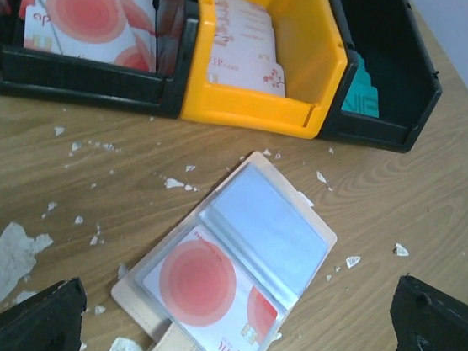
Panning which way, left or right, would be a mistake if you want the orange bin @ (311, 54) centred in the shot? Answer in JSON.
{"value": "left"}
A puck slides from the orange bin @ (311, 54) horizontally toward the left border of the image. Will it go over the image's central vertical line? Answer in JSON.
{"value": "yes"}
